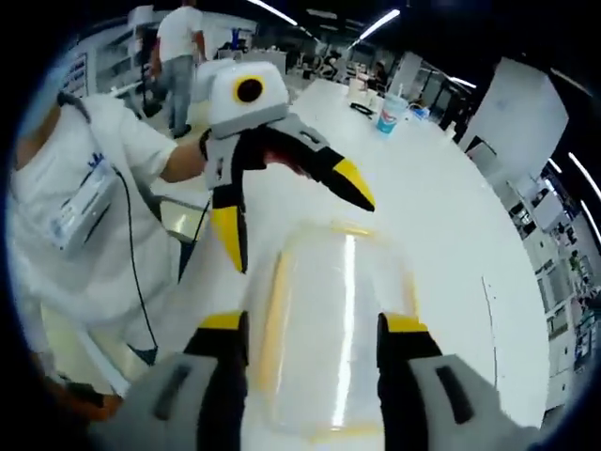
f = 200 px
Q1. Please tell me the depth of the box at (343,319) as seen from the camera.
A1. approximately 22.9 cm

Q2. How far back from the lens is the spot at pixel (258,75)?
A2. approximately 12.5 cm

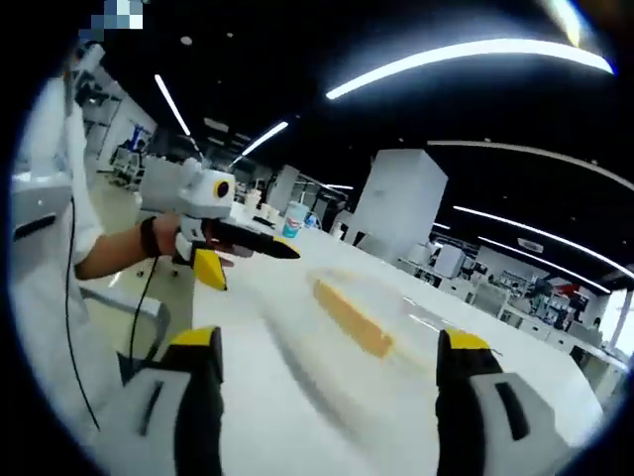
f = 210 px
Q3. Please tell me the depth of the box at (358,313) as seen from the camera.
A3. approximately 17.1 cm

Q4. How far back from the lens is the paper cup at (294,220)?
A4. approximately 92.3 cm

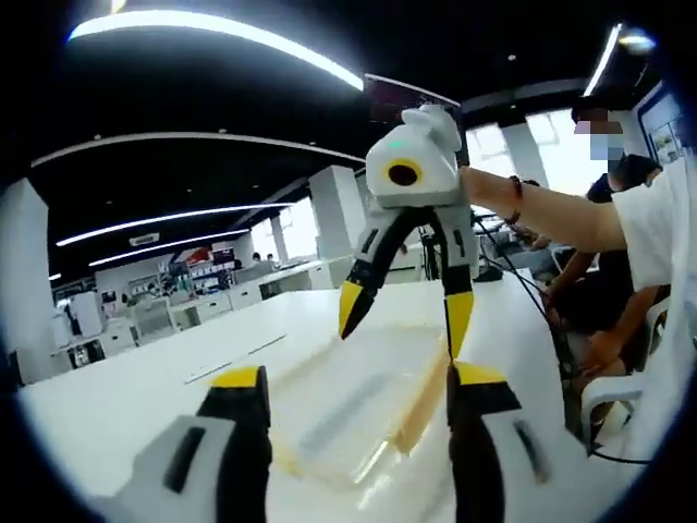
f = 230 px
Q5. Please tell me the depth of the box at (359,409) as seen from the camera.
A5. approximately 23.1 cm

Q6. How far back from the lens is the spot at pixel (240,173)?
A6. approximately 371.1 cm

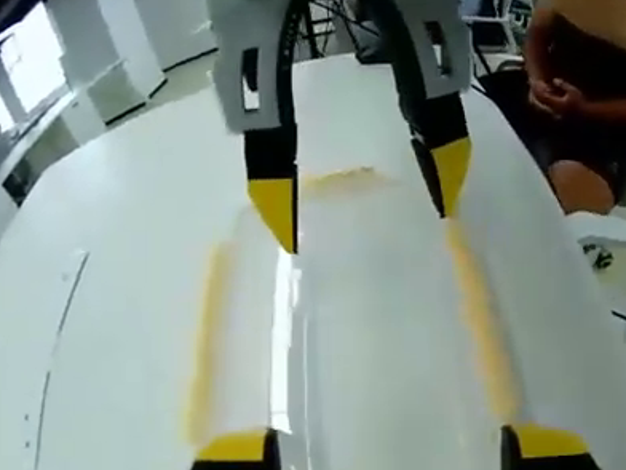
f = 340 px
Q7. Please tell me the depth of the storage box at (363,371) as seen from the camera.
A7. approximately 20.5 cm

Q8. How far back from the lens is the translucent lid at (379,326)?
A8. approximately 22.3 cm

